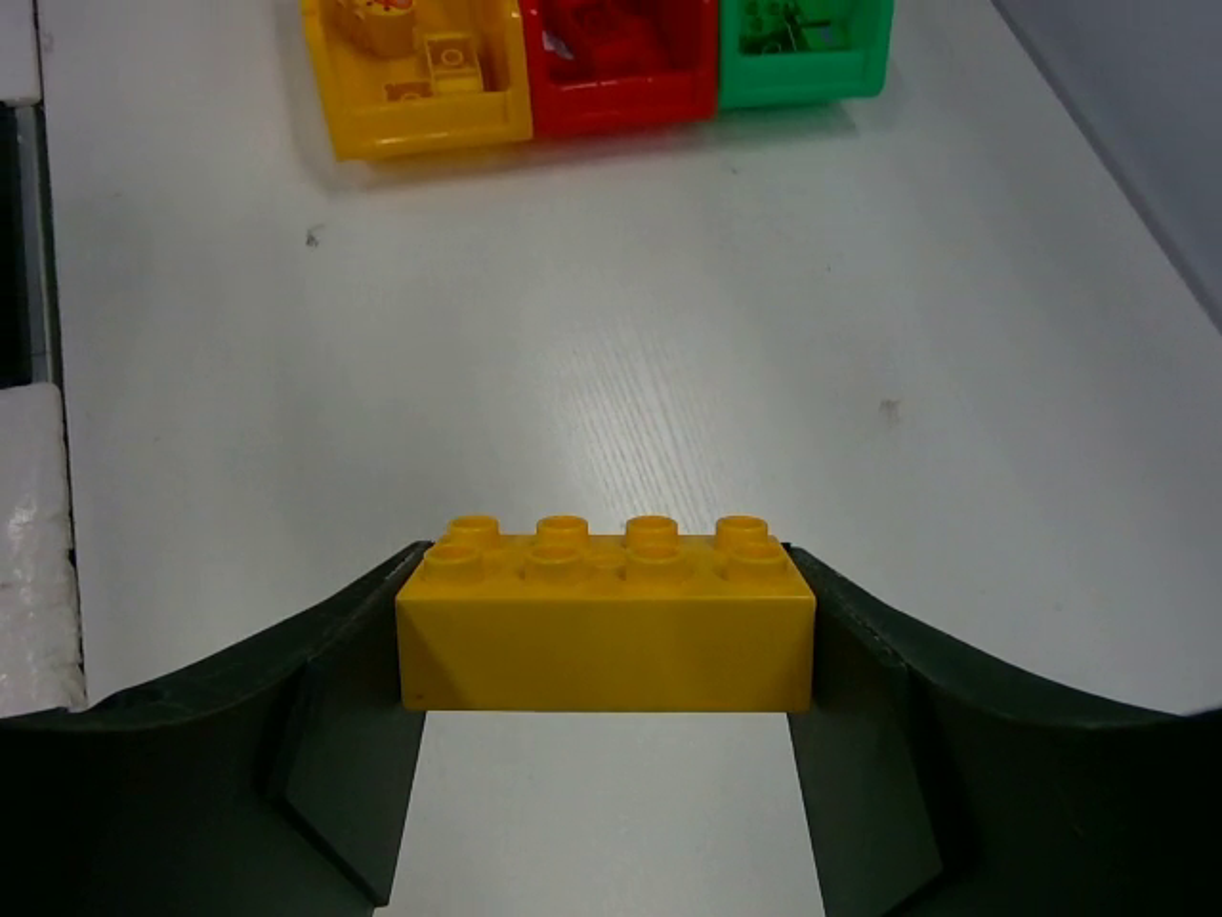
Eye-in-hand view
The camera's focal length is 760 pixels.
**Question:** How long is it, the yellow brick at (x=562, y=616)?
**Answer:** 6.3 centimetres

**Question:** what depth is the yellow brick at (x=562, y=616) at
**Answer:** 11.2 centimetres

